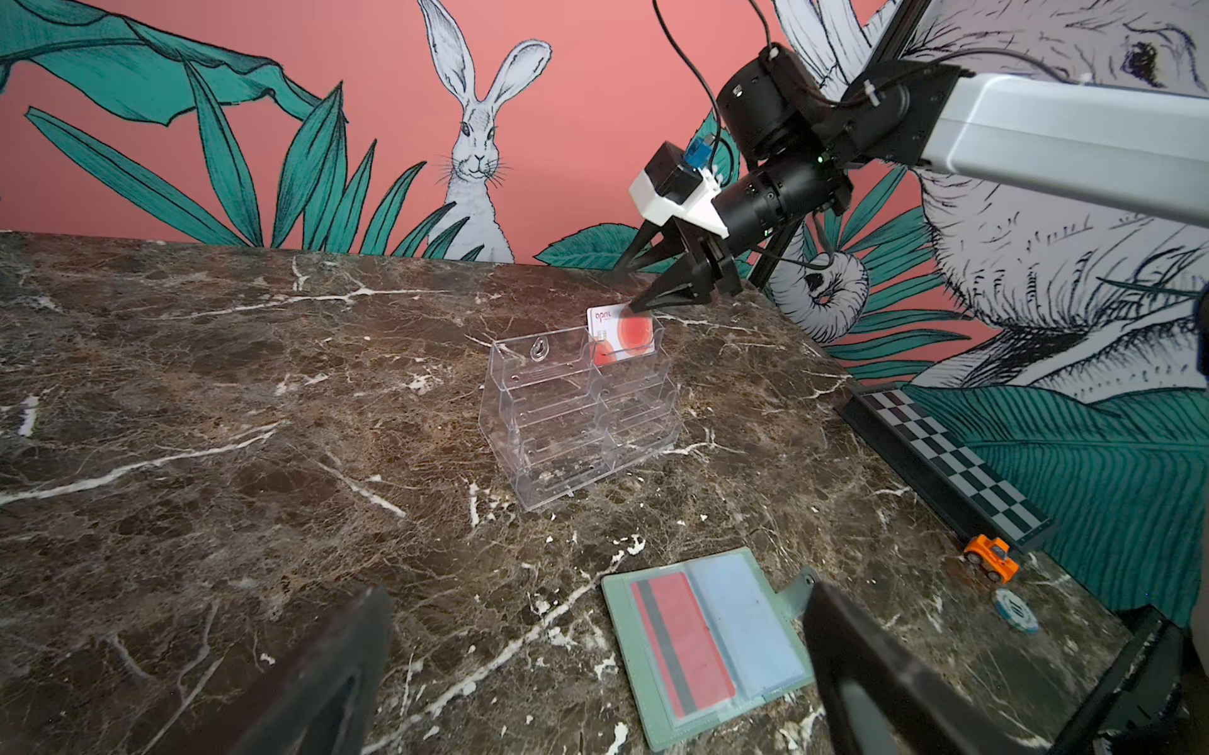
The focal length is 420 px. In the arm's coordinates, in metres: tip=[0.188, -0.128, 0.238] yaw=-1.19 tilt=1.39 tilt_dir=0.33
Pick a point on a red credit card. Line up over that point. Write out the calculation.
Red credit card: at (699, 685)
Spot straight below the gripper: below the picture
Gap right in the picture ≈ 0.152 m
Gap up in the picture ≈ 0.064 m
Picture right, in the arm's axes = (cos(yaw), sin(yaw)) = (cos(-1.19), sin(-1.19)) = (0.372, -0.928)
Picture up, in the arm's axes = (-sin(yaw), cos(yaw)) = (0.928, 0.372)
Move = gap right × picture right + gap up × picture up = 0.152 × (0.372, -0.928) + 0.064 × (0.928, 0.372) = (0.116, -0.117) m
Goal = tip + move = (0.188, -0.128) + (0.116, -0.117) = (0.304, -0.245) m
Length of the move = √(0.116² + (-0.117)²) = 0.165 m
Lined up already (within 0.02 m)? 0.165 ≥ 0.02, so no
